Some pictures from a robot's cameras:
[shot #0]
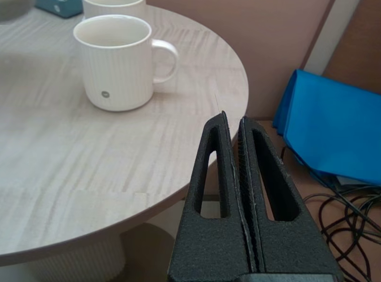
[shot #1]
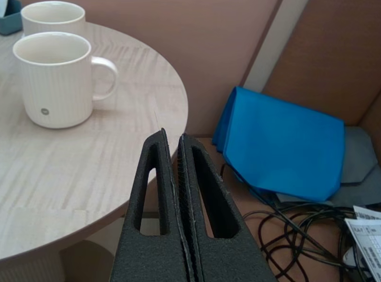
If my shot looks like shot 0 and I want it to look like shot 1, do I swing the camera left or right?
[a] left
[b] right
[b]
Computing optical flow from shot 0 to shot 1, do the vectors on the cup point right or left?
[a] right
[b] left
[b]
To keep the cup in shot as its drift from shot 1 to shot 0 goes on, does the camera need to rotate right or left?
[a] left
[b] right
[b]
